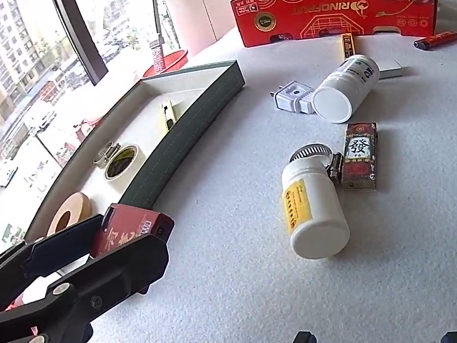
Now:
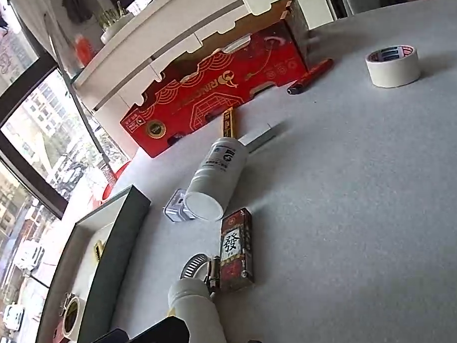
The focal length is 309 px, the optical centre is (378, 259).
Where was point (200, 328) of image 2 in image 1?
[328, 205]
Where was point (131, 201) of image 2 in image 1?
[229, 75]
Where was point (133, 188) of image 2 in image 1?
[235, 63]
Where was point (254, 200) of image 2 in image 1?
[379, 120]
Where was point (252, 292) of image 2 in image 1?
[373, 196]
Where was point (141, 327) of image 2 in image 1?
[216, 194]
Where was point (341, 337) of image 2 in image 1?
[455, 257]
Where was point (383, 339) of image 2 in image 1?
out of view
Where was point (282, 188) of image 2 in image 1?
[409, 121]
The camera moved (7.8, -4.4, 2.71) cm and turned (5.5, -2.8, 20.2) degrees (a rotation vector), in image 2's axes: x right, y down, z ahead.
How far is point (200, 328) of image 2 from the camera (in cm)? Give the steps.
Same point in image 1: (328, 205)
Lens distortion: too large to triangulate
Depth by eye ≈ 15.2 cm
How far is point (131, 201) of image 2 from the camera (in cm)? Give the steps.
Same point in image 1: (229, 75)
Lens distortion: too large to triangulate
Depth by eye ≈ 26.8 cm
